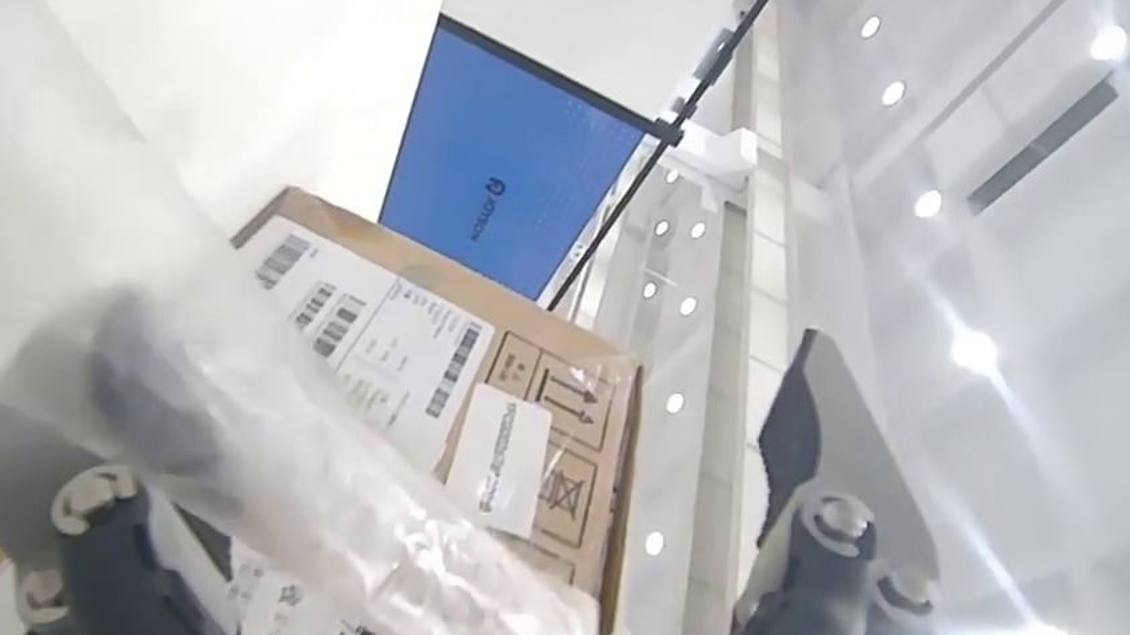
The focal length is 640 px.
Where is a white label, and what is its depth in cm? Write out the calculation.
Position in the image: (492, 479)
Opposite edges: (457, 448), (542, 471)
Apparent span = √((542 − 457)² + (471 − 448)²) = 88 px
True span ≈ 3.0 cm
Depth = focal length × true span ÷ apparent span = 640 × 3.0 ÷ 88 = 21.8 cm
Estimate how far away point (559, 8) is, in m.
2.211
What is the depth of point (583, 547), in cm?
19.9
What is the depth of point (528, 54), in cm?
234.7
